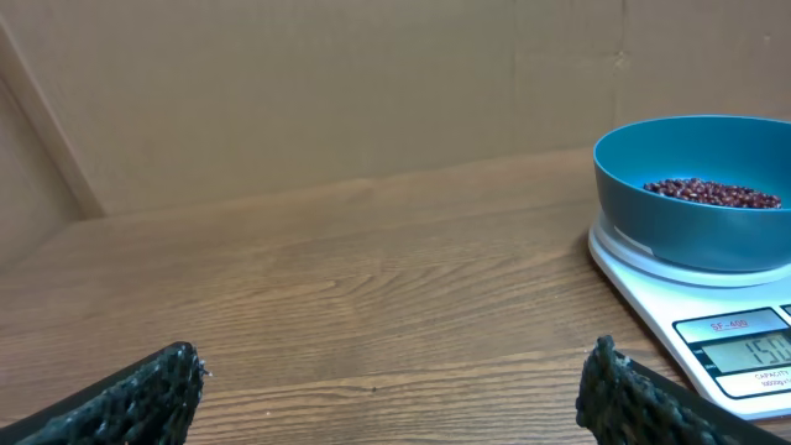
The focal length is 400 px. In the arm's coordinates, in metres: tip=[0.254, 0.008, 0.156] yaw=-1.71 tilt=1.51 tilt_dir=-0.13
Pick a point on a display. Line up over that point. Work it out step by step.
Display: at (759, 351)
Spot straight below the gripper: below the picture
Offset right in the picture ~ 0.207 m
Offset up in the picture ~ 0.110 m
Picture right, in the arm's axes = (cos(yaw), sin(yaw)) = (cos(-1.71), sin(-1.71)) = (-0.139, -0.990)
Picture up, in the arm's axes = (-sin(yaw), cos(yaw)) = (0.990, -0.139)
Move = offset right * picture right + offset up * picture up = 0.207 * (-0.139, -0.990) + 0.110 * (0.990, -0.139) = (0.080, -0.220) m
Goal = tip + move = (0.254, 0.008) + (0.080, -0.220) = (0.334, -0.212) m
Length of the move = sqrt(0.080**2 + (-0.220)**2) = 0.234 m
Already lined up (within 0.02 m)? 0.234 >= 0.02, so no
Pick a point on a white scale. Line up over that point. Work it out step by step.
White scale: at (714, 314)
Spot straight below the gripper: below the picture
Offset right in the picture ~ 0.199 m
Offset up in the picture ~ 0.140 m
Picture right, in the arm's axes = (cos(yaw), sin(yaw)) = (cos(-1.71), sin(-1.71)) = (-0.139, -0.990)
Picture up, in the arm's axes = (-sin(yaw), cos(yaw)) = (0.990, -0.139)
Move = offset right * picture right + offset up * picture up = 0.199 * (-0.139, -0.990) + 0.140 * (0.990, -0.139) = (0.111, -0.216) m
Goal = tip + move = (0.254, 0.008) + (0.111, -0.216) = (0.365, -0.208) m
Length of the move = sqrt(0.111**2 + (-0.216)**2) = 0.243 m
Already lined up (within 0.02 m)? 0.243 >= 0.02, so no
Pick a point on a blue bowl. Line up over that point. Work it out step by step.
Blue bowl: at (723, 148)
Spot straight below the gripper: below the picture
Offset right in the picture ~ 0.280 m
Offset up in the picture ~ 0.277 m
Picture right, in the arm's axes = (cos(yaw), sin(yaw)) = (cos(-1.71), sin(-1.71)) = (-0.139, -0.990)
Picture up, in the arm's axes = (-sin(yaw), cos(yaw)) = (0.990, -0.139)
Move = offset right * picture right + offset up * picture up = 0.280 * (-0.139, -0.990) + 0.277 * (0.990, -0.139) = (0.235, -0.316) m
Goal = tip + move = (0.254, 0.008) + (0.235, -0.316) = (0.489, -0.308) m
Length of the move = sqrt(0.235**2 + (-0.316)**2) = 0.394 m
Already lined up (within 0.02 m)? 0.394 >= 0.02, so no
